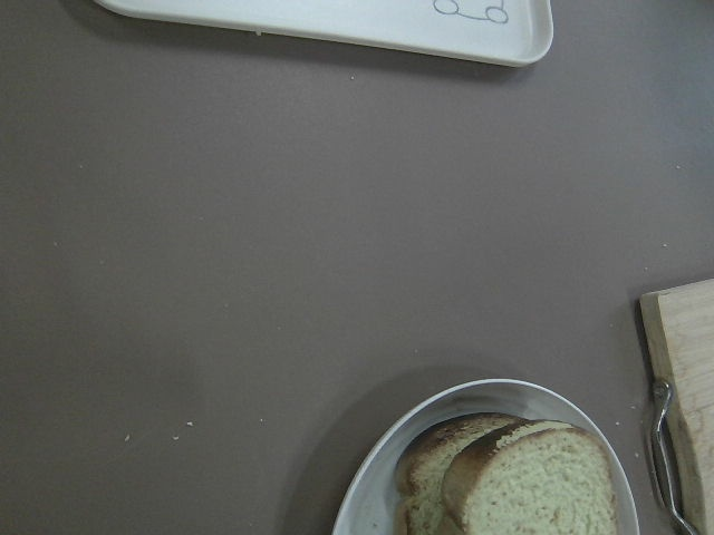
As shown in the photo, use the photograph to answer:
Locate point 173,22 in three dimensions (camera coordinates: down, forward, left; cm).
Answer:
(-13.3, 27.8, 9.9)

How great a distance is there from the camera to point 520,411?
309mm

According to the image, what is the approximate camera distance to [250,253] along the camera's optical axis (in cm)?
27.6

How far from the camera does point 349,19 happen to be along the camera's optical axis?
0.317 meters

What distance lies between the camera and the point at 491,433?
26.3 cm

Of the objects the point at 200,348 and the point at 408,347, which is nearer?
the point at 200,348

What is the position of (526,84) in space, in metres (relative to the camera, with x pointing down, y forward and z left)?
(-0.131, 0.365, -0.119)

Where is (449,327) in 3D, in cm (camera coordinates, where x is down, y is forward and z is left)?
(3.4, 31.5, -5.6)

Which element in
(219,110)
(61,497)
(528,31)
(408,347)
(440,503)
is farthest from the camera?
(528,31)

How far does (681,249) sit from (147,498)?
403 mm

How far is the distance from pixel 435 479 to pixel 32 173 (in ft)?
0.819

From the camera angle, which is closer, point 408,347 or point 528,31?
point 408,347

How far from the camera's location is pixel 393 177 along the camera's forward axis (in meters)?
0.315

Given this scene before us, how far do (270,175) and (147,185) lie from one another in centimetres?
6.4

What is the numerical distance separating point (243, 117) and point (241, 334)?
119 mm

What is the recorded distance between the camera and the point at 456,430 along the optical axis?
0.934ft

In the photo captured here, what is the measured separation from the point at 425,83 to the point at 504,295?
0.146 meters

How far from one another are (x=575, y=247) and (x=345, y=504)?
0.759ft

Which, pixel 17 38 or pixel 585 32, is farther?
pixel 585 32

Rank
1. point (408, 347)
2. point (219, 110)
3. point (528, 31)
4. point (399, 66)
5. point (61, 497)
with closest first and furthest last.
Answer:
1. point (61, 497)
2. point (219, 110)
3. point (408, 347)
4. point (399, 66)
5. point (528, 31)

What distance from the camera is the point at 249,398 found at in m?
0.266

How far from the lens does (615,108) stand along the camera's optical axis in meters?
0.396

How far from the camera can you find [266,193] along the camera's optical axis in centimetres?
28.4
